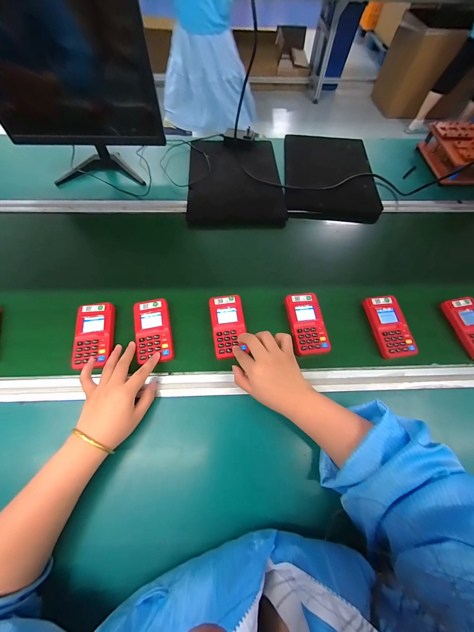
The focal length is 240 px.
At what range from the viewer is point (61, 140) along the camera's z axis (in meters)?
0.581

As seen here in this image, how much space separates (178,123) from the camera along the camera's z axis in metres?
1.853

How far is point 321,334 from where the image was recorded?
1.470 ft

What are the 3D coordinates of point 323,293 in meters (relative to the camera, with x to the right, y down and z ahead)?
(0.246, -0.063, 0.678)

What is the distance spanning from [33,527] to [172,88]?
2359 mm

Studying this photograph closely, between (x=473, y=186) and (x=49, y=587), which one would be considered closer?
(x=49, y=587)

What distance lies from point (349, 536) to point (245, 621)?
0.646 feet

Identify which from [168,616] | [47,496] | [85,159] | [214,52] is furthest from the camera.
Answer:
[214,52]

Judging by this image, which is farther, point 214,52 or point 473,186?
point 214,52

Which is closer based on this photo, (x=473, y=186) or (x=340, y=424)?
(x=340, y=424)

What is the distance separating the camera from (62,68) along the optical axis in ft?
3.229

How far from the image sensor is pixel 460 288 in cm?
62.0

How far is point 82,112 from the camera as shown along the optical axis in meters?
0.731

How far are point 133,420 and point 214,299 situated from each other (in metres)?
0.245

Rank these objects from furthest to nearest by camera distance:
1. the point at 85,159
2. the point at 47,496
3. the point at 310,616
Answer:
the point at 85,159 > the point at 47,496 > the point at 310,616

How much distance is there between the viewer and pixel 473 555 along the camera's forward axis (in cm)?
20.7

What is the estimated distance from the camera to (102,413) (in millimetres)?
337

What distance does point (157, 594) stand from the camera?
250 millimetres

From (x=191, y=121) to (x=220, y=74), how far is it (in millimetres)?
379

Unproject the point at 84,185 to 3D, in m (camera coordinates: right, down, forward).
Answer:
(-0.410, -0.352, 0.643)

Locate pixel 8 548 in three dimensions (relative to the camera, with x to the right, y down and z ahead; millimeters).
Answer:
(-250, 255, 262)

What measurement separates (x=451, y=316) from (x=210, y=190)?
625mm

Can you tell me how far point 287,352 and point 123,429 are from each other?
267mm
